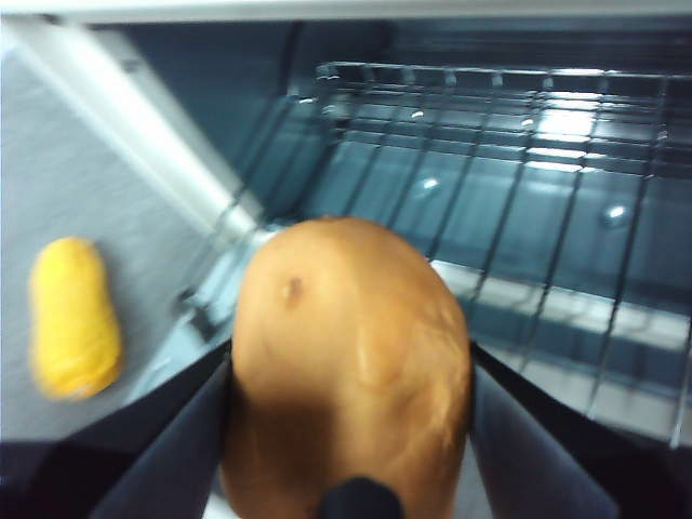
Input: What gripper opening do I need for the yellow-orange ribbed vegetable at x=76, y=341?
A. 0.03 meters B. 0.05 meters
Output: B
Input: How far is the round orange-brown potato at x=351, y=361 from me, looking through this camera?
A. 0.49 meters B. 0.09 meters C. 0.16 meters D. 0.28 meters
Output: B
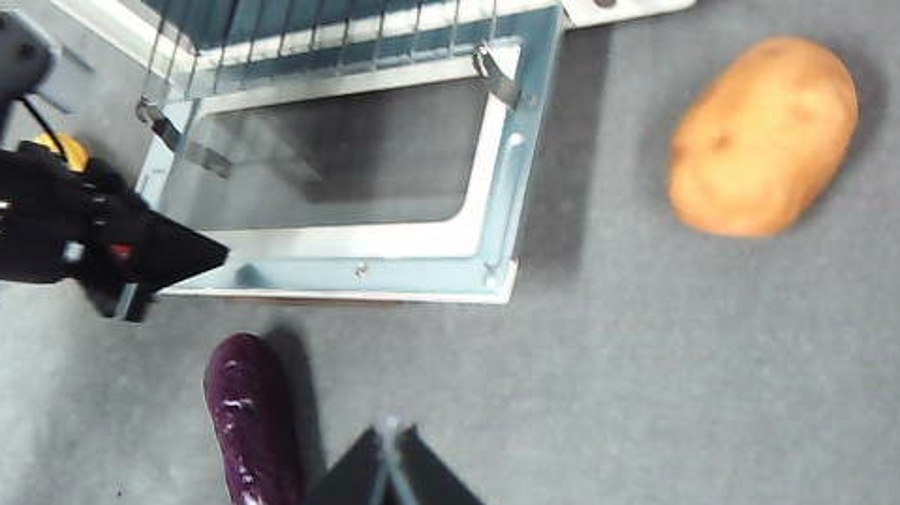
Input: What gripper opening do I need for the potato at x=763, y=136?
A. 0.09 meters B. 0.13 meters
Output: A
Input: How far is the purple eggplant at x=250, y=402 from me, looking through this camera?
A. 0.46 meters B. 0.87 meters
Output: A
